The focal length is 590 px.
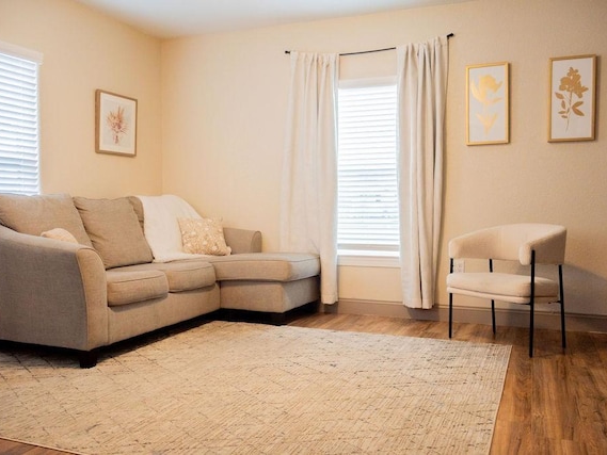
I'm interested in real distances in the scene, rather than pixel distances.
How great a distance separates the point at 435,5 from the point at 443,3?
0.21 ft

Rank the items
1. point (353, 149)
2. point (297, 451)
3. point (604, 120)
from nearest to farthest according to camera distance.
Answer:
point (297, 451)
point (604, 120)
point (353, 149)

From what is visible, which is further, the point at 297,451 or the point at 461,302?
the point at 461,302

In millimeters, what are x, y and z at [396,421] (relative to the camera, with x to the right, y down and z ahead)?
(382, 799, 2450)

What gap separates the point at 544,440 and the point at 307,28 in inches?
153

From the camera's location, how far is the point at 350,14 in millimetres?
4896

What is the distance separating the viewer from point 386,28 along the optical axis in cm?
484

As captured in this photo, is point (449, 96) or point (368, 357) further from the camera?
point (449, 96)

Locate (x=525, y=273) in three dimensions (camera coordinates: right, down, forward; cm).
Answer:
(164, 34, 443)

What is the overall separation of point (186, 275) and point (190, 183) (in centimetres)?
174

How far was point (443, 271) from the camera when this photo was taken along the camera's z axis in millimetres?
4704

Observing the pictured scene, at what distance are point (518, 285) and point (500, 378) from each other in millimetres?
757

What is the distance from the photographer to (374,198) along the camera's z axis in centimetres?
494

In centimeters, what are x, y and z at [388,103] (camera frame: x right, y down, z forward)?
(70, -102, 489)

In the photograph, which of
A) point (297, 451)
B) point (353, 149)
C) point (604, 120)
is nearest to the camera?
point (297, 451)

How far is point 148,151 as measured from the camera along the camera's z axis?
549 centimetres

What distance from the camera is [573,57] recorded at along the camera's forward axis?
4267mm

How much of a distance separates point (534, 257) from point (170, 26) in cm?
359

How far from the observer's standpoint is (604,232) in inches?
167

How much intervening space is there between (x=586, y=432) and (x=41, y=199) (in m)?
3.35

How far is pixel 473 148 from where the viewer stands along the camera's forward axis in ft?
15.0

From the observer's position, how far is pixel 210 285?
14.5 feet
